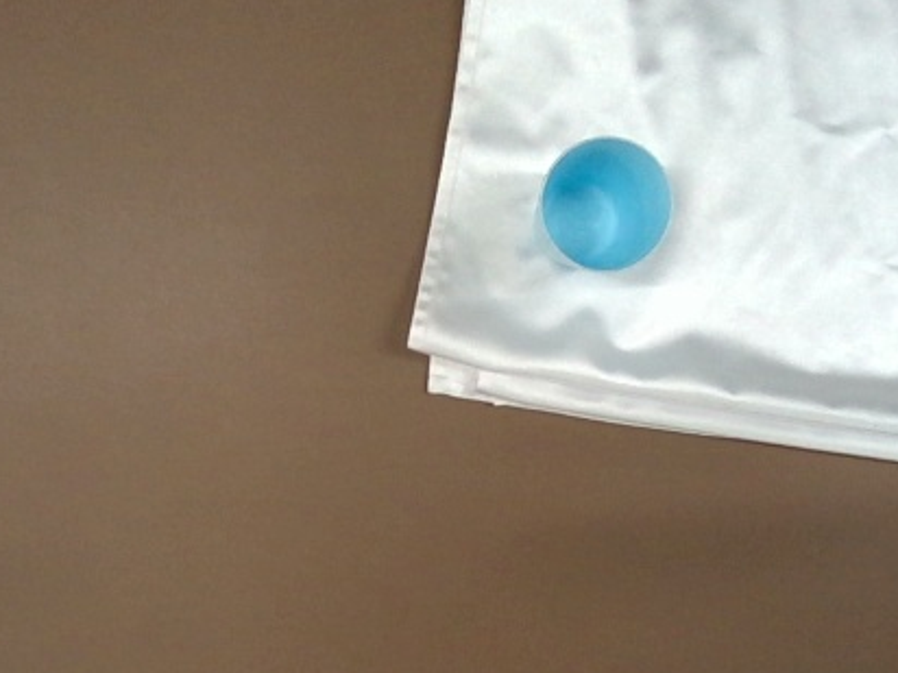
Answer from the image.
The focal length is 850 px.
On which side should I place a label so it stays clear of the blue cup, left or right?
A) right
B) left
B) left
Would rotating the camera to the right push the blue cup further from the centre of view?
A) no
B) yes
A) no
